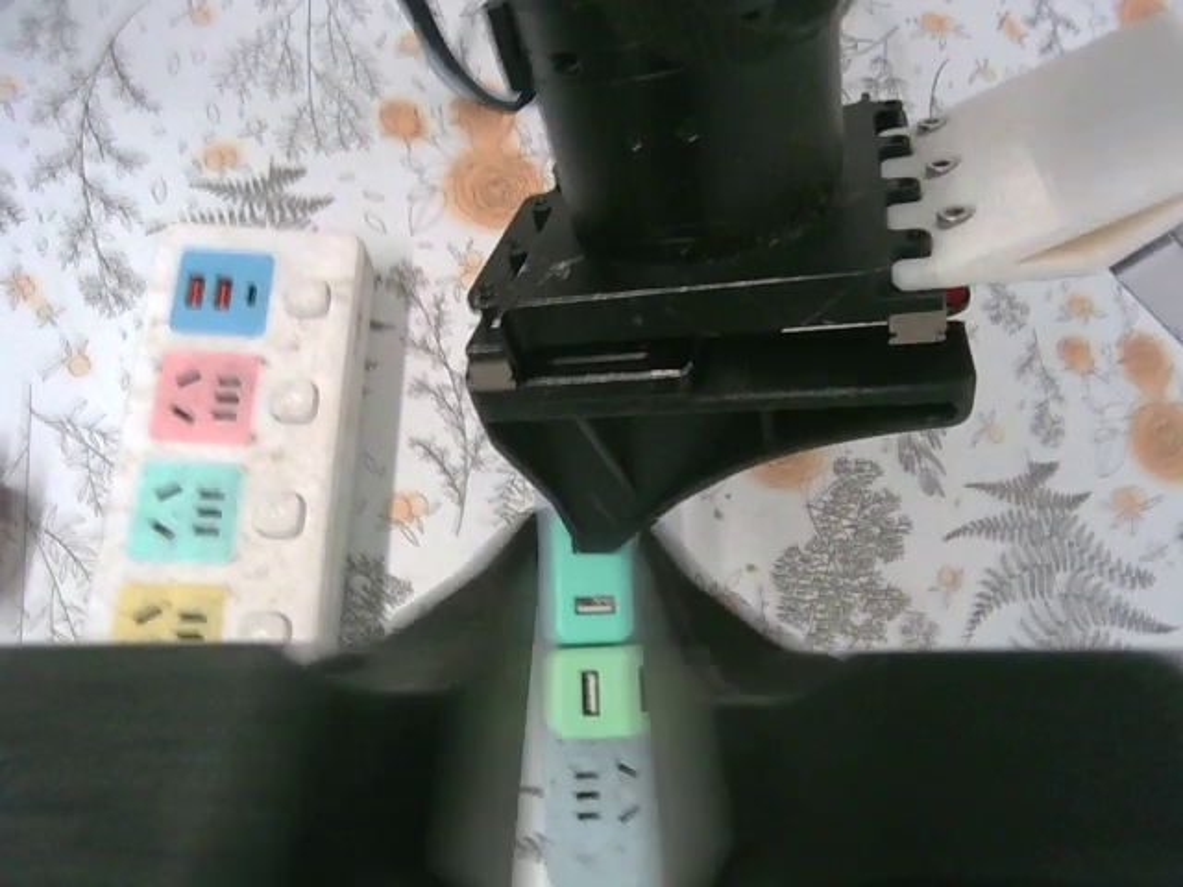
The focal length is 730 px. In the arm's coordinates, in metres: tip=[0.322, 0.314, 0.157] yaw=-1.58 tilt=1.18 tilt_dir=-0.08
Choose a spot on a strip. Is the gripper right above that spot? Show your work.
Strip: pixel (588, 802)
Where the gripper would land: (532, 599)
Error right in the image ≈ 0.019 m
Error up in the image ≈ -0.070 m
Image right, in the arm's axes = (cos(yaw), sin(yaw)) = (cos(-1.58), sin(-1.58)) = (-0.009, -1.000)
Image up, in the arm's axes = (-sin(yaw), cos(yaw)) = (1.000, -0.009)
Move = error right × image right + error up × image up = 0.019 × (-0.009, -1.000) + (-0.070) × (1.000, -0.009) = (-0.070, -0.018) m
New position = tip + move = (0.322, 0.314) + (-0.070, -0.018) = (0.252, 0.296) m
Distance to move = √((-0.070)² + (-0.018)²) = 0.072 m
Lined up (within 0.02 m)? 0.072 ≥ 0.02, so no
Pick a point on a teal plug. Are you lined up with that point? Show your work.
Teal plug: pixel (594, 601)
Where the gripper would land: (532, 599)
Error right in the image ≈ 0.013 m
Error up in the image ≈ -0.007 m
Image right, in the arm's axes = (cos(yaw), sin(yaw)) = (cos(-1.58), sin(-1.58)) = (-0.009, -1.000)
Image up, in the arm's axes = (-sin(yaw), cos(yaw)) = (1.000, -0.009)
Move = error right × image right + error up × image up = 0.013 × (-0.009, -1.000) + (-0.007) × (1.000, -0.009) = (-0.007, -0.013) m
New position = tip + move = (0.322, 0.314) + (-0.007, -0.013) = (0.315, 0.301) m
Distance to move = √((-0.007)² + (-0.013)²) = 0.015 m
Lined up (within 0.02 m)? 0.015 < 0.02, so yes
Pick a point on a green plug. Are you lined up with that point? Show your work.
Green plug: pixel (594, 697)
Where the gripper would land: (532, 599)
Error right in the image ≈ 0.012 m
Error up in the image ≈ -0.034 m
Image right, in the arm's axes = (cos(yaw), sin(yaw)) = (cos(-1.58), sin(-1.58)) = (-0.009, -1.000)
Image up, in the arm's axes = (-sin(yaw), cos(yaw)) = (1.000, -0.009)
Move = error right × image right + error up × image up = 0.012 × (-0.009, -1.000) + (-0.034) × (1.000, -0.009) = (-0.034, -0.012) m
New position = tip + move = (0.322, 0.314) + (-0.034, -0.012) = (0.288, 0.302) m
Distance to move = √((-0.034)² + (-0.012)²) = 0.036 m
Lined up (within 0.02 m)? 0.036 ≥ 0.02, so no
